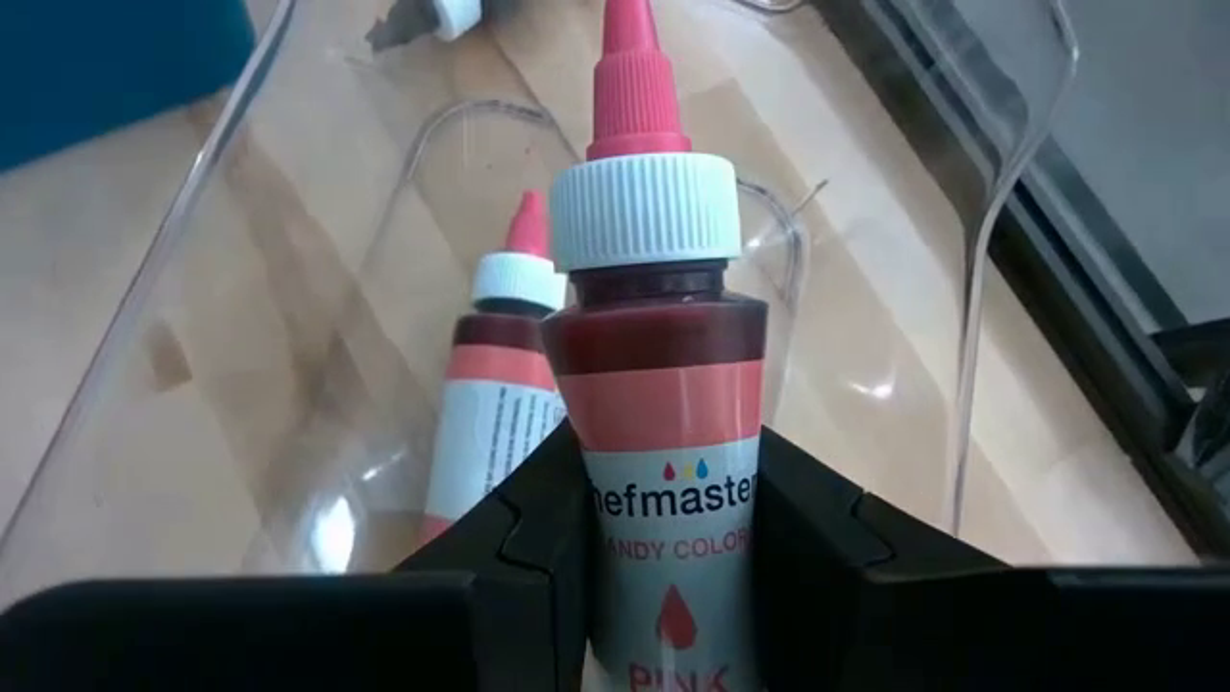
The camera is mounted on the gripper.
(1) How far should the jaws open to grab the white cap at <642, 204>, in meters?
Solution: 0.013 meters
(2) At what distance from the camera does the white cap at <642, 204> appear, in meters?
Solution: 0.078 meters
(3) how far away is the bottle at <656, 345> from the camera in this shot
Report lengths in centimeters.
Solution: 7.6 centimeters
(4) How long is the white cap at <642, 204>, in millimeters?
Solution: 25 millimeters
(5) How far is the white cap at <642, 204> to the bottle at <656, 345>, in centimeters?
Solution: 1.8 centimeters
